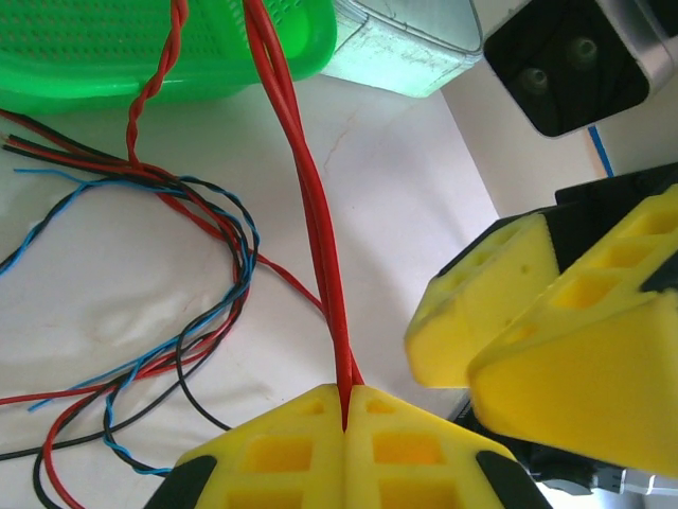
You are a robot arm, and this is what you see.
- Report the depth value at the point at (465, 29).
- About 47.4 cm.
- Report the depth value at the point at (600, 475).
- About 32.9 cm.
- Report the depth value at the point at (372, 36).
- About 38.8 cm.
